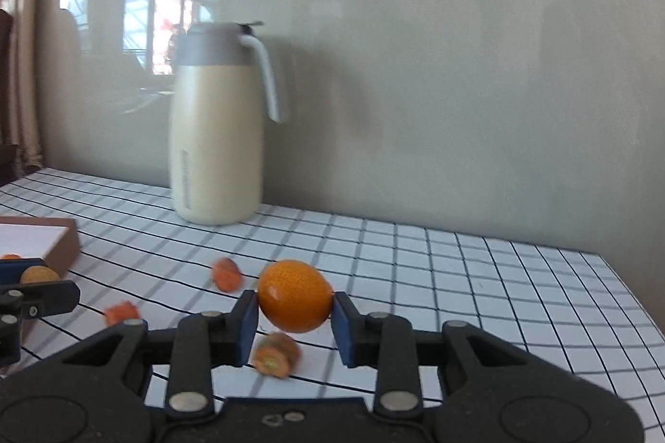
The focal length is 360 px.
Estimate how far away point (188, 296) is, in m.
0.35
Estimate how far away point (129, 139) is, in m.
0.65
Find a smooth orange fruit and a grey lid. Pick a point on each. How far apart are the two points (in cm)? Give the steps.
Smooth orange fruit: at (294, 295), depth ~ 13.8 cm
Grey lid: at (208, 43), depth ~ 40.7 cm
Offset across the image ~ 27.3 cm
Depth offset = 40.7 - 13.8 = 26.9 cm
Straight-line distance = sqrt(offset across the image**2 + depth offset**2) = sqrt(27.3**2 + 26.9**2) = 38.3 cm
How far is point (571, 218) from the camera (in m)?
0.48
